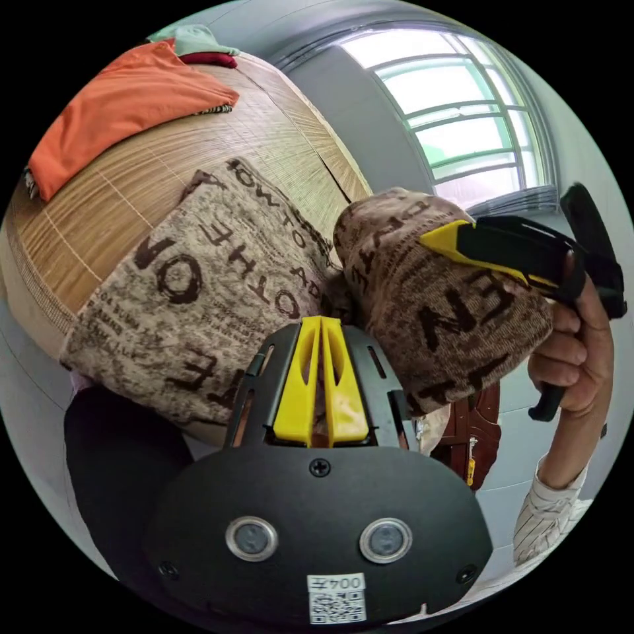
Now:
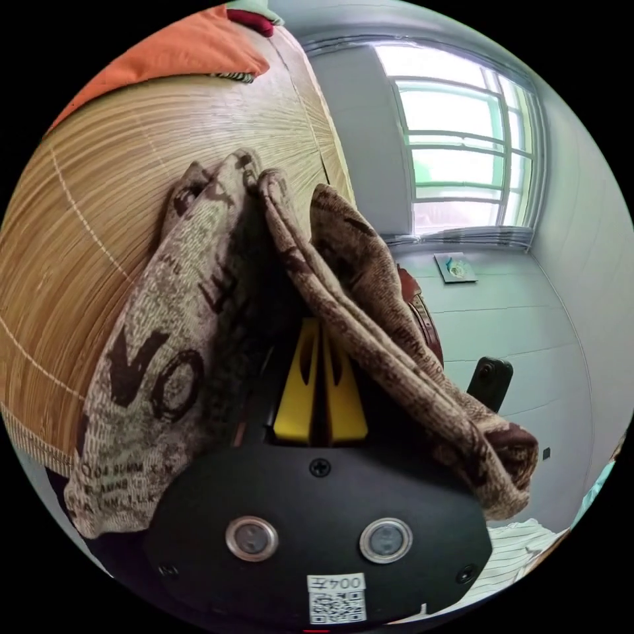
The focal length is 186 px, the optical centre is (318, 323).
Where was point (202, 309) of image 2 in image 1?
[201, 238]
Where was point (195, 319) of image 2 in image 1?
[195, 241]
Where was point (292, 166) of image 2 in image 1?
[287, 166]
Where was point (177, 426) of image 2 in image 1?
[170, 304]
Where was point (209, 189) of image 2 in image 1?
[205, 180]
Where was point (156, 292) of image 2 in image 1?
[171, 221]
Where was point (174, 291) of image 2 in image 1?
[181, 222]
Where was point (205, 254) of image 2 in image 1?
[204, 210]
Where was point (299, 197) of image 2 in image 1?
[299, 189]
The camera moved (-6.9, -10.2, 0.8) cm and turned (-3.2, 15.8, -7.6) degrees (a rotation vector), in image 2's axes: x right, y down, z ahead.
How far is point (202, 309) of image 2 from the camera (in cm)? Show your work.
Same point in image 1: (201, 238)
Lens distortion: too large to triangulate
Estimated depth: about 10.6 cm
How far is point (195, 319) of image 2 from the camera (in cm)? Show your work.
Same point in image 1: (195, 241)
Lens distortion: too large to triangulate
Estimated depth: about 9.9 cm
